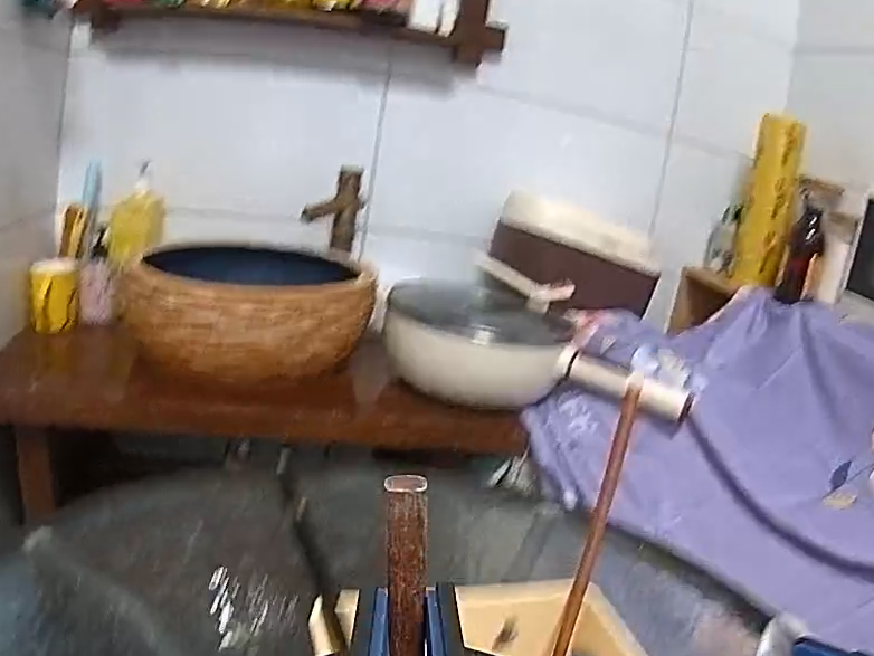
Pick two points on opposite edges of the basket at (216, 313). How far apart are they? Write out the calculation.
Physical size ≈ 35.8 cm
Edge pixels: (121, 314), (371, 314)
Size in pixels = 371 − 121 = 250 px
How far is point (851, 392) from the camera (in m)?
0.901
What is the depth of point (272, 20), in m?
1.026
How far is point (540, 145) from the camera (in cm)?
124.4
